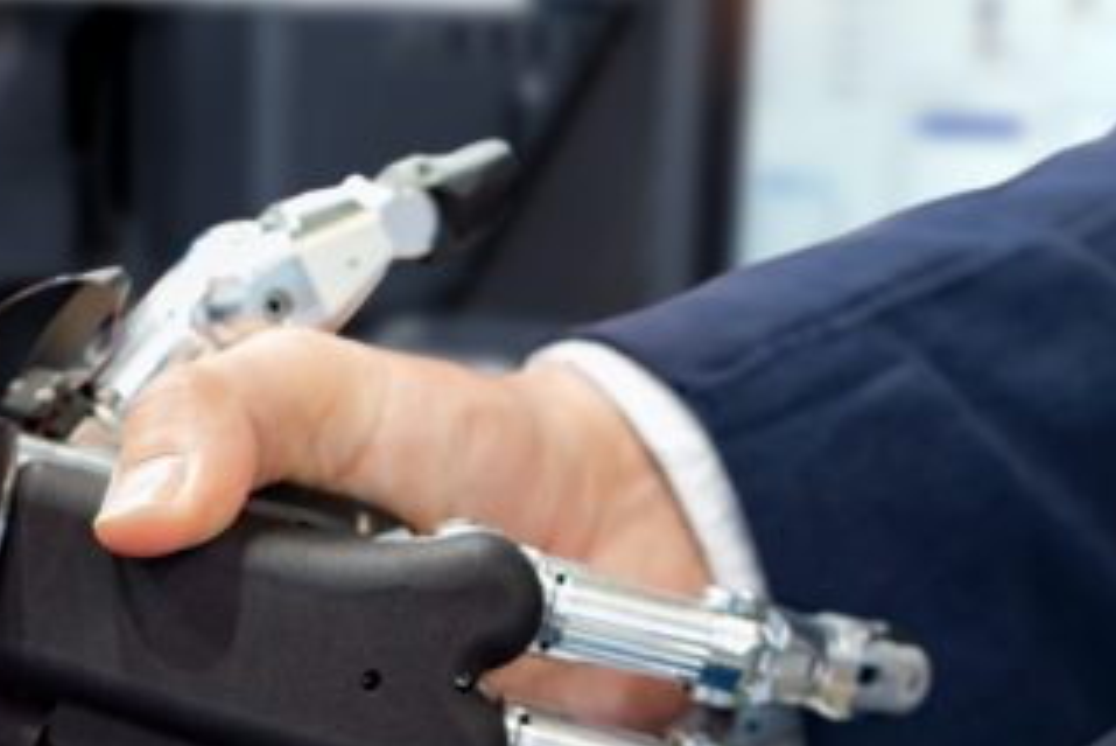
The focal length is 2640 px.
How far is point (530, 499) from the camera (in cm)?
55.4
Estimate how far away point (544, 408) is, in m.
0.547
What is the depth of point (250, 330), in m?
0.477
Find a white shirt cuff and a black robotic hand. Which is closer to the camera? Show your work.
White shirt cuff: pixel (673, 457), depth ≈ 53.2 cm
Black robotic hand: pixel (365, 695), depth ≈ 44.0 cm
Comparison: 44.0 < 53.2
Closer to the camera: black robotic hand
